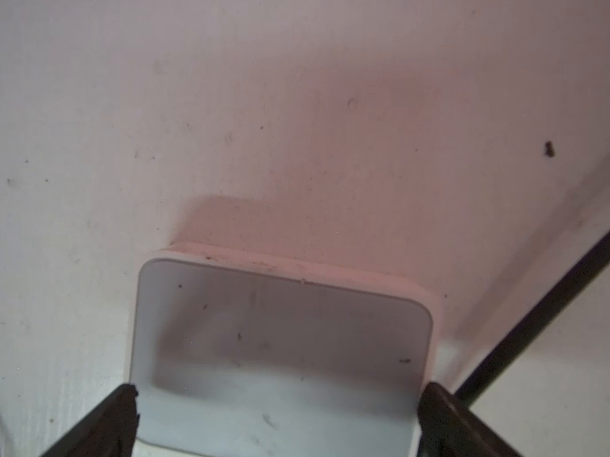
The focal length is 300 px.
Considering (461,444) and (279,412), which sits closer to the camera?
(461,444)

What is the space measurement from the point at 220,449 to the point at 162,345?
0.132 feet

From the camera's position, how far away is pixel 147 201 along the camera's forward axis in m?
0.115

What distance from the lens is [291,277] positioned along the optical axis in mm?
98

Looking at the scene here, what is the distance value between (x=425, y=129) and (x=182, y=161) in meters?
0.094

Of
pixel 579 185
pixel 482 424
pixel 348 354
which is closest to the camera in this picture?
pixel 482 424

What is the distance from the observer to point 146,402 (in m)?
0.100

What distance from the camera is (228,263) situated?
98mm

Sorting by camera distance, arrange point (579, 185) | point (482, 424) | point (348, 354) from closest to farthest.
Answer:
point (482, 424) < point (348, 354) < point (579, 185)

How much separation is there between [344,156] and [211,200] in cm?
5.4

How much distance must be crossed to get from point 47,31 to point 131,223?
78 mm

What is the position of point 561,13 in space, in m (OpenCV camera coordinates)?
(0.089, -0.070, 0.116)

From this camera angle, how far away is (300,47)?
11.3cm

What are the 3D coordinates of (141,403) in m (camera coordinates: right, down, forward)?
(-0.059, 0.059, 0.100)

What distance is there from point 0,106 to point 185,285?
107 mm

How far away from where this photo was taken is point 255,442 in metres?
0.102

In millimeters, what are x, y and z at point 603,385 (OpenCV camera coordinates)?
(113, 57, 127)

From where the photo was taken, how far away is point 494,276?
0.123 m

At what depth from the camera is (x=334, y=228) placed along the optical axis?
119 millimetres

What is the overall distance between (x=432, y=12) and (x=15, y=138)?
16.9 centimetres

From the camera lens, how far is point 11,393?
0.120 m

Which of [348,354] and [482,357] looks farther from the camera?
[482,357]

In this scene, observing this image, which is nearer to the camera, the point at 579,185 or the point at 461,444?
the point at 461,444
